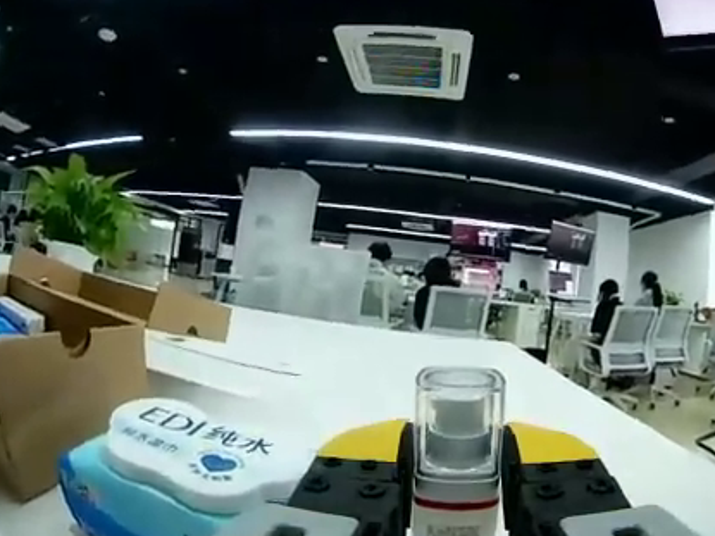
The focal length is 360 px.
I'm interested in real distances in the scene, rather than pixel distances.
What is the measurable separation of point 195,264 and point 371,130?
132.68 inches

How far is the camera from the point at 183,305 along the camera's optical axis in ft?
0.991

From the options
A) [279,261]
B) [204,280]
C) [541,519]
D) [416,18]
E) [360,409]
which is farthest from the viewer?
[204,280]

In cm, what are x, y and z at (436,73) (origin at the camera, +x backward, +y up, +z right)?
(-243.0, 148.1, 53.3)

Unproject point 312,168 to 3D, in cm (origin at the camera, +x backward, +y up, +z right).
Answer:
(-502.0, 139.7, -67.3)

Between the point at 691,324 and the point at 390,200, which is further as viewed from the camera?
the point at 390,200

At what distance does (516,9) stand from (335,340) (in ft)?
7.298

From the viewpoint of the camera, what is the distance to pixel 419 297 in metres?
2.445

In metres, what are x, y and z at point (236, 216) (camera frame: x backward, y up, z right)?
(-5.382, 0.771, -1.894)

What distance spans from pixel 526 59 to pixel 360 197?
116.05 inches

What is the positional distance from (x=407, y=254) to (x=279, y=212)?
1933 millimetres

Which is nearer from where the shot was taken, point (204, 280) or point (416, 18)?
point (416, 18)

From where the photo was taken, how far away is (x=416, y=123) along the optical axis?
11.194ft

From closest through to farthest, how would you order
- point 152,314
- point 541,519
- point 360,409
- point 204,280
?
point 541,519 < point 152,314 < point 360,409 < point 204,280

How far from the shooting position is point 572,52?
6.245 feet

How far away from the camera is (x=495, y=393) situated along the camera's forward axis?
95mm

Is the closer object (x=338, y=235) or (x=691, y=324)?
(x=691, y=324)

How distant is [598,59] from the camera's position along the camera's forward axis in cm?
186.5

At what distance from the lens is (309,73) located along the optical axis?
112.59 inches

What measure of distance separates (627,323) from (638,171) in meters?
2.284

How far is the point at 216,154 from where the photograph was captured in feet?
15.863

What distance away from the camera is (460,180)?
455.4 cm

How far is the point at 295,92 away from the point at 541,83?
2.223 metres
